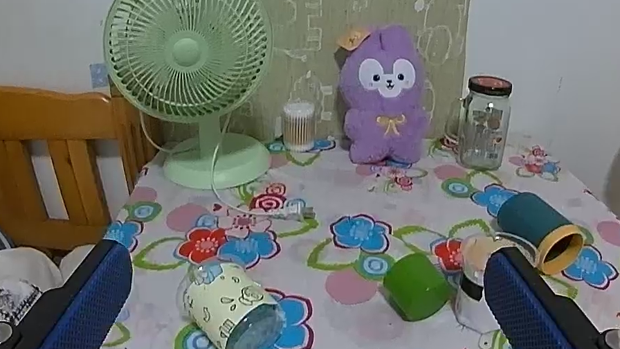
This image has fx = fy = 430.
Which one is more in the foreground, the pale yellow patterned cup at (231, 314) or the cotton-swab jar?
the pale yellow patterned cup
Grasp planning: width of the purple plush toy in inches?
roughly 5.3 in
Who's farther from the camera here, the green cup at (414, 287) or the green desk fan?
the green desk fan
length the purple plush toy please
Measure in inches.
roughly 8.7 in
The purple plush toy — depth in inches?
roughly 25.7 in
